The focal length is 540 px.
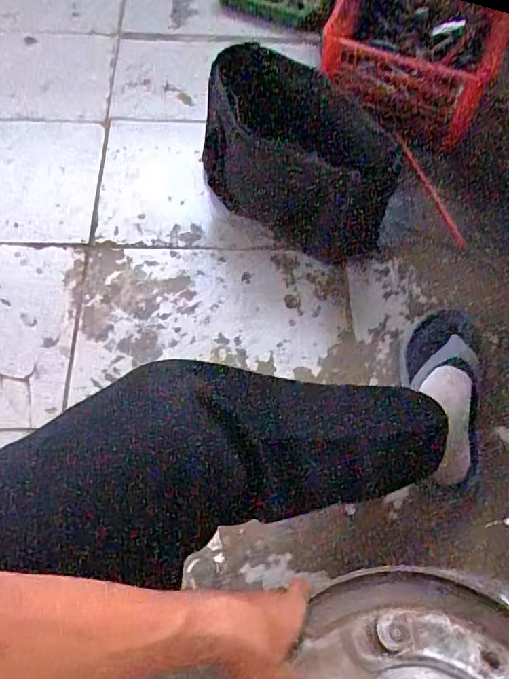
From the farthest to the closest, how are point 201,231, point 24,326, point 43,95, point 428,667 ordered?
point 43,95
point 201,231
point 24,326
point 428,667

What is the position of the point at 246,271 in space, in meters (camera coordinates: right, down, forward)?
(-0.012, -0.106, 0.846)

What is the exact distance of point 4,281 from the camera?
81.8 centimetres

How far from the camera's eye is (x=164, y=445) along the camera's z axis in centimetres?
38.4

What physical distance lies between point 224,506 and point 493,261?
0.537 m

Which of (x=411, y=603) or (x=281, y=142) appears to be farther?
(x=281, y=142)

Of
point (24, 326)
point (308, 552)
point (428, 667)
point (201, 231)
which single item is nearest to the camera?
point (428, 667)

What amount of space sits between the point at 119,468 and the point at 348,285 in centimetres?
54.9

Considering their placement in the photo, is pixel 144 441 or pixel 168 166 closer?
pixel 144 441

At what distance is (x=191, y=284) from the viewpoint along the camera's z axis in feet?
2.709

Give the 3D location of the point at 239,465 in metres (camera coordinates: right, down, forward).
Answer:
(-0.012, 0.101, 0.433)

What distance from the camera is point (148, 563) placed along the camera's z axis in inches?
15.94

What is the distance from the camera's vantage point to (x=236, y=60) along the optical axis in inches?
30.10

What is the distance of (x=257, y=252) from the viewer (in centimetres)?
86.5

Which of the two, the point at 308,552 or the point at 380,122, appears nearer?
the point at 308,552

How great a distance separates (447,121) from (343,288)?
11.44 inches

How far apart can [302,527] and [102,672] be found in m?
0.411

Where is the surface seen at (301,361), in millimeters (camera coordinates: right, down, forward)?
(69, 32, 783)

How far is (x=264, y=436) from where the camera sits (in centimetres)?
44.7

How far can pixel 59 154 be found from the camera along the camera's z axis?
93.2 cm

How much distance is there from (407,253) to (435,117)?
0.665 ft

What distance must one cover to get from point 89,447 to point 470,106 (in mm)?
735

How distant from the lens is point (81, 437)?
1.188ft
